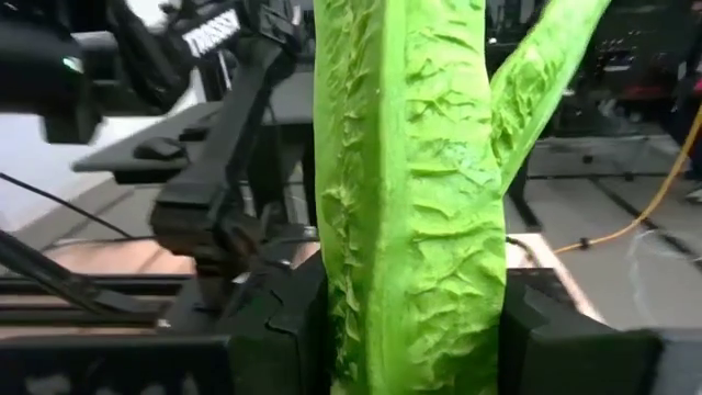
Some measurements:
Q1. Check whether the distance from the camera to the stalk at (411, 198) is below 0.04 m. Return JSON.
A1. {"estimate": false}

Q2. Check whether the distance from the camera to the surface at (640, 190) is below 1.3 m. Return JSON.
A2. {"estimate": false}

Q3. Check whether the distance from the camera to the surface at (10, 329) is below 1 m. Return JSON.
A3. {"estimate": true}

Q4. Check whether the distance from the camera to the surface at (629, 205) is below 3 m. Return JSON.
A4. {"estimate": true}

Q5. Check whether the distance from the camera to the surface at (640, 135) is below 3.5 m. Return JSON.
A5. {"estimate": true}

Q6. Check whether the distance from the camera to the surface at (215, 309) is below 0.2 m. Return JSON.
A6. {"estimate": false}

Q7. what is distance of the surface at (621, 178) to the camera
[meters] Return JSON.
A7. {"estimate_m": 2.45}

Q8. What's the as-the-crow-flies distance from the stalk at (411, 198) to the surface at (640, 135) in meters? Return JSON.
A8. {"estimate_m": 3.33}

